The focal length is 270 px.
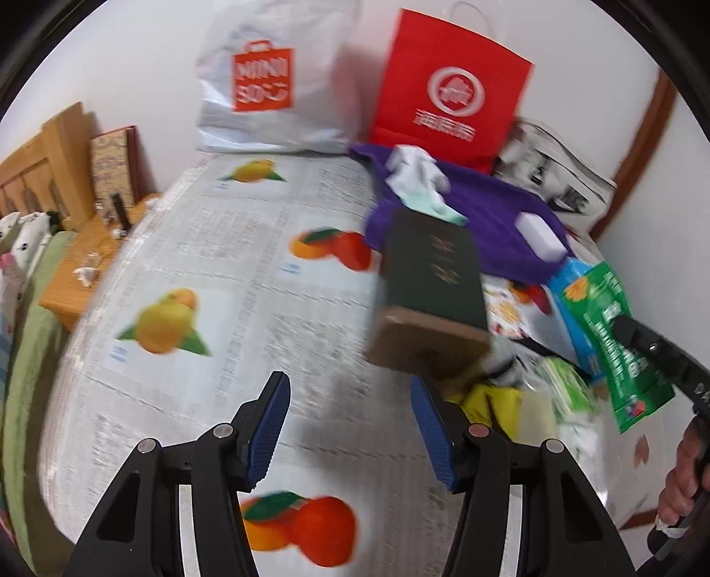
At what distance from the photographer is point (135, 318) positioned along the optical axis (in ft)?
0.59

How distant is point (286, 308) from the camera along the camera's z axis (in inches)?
8.51

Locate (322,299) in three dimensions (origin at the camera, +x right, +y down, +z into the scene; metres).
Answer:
(-0.023, -0.008, 0.228)

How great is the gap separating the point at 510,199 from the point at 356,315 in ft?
1.31

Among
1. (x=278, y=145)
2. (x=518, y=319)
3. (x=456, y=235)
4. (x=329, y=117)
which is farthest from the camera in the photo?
(x=278, y=145)

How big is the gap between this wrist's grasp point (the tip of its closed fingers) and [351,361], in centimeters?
7.1

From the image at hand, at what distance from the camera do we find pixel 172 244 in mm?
231

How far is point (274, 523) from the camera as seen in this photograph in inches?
5.00

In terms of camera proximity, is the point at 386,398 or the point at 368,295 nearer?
the point at 386,398

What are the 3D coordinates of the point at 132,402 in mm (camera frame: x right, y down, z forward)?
(-159, 69, 144)

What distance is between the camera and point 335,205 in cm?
30.5

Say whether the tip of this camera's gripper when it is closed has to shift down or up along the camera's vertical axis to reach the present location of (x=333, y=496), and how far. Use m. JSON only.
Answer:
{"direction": "down", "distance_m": 0.086}

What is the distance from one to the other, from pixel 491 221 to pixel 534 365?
0.23 metres

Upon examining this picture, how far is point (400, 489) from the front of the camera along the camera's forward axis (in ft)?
0.50

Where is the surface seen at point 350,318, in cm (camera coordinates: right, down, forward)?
(0.0, 0.8, 22.3)

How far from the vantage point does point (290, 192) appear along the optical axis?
307mm

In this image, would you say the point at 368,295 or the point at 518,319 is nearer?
the point at 368,295

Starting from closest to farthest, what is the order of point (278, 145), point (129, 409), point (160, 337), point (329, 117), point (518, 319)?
point (129, 409) < point (160, 337) < point (518, 319) < point (329, 117) < point (278, 145)

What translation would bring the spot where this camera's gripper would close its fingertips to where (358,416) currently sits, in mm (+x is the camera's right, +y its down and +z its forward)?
(6, 40, 48)

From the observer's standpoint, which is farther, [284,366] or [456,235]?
[456,235]

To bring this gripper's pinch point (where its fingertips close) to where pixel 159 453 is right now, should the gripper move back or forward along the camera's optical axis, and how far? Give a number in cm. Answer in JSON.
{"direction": "back", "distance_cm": 7.2}

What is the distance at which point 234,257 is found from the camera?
236mm

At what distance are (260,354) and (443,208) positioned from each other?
274 mm

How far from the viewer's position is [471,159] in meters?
0.39

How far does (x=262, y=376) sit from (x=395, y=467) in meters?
0.11

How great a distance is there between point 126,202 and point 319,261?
0.63 metres
